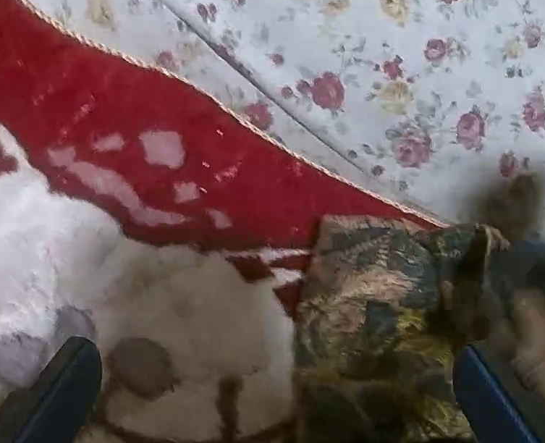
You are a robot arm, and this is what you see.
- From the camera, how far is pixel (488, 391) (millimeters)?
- It's 87 mm away.
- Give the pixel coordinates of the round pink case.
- I don't see the round pink case anywhere in the frame.
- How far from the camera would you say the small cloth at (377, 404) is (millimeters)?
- Looks like 160 mm.
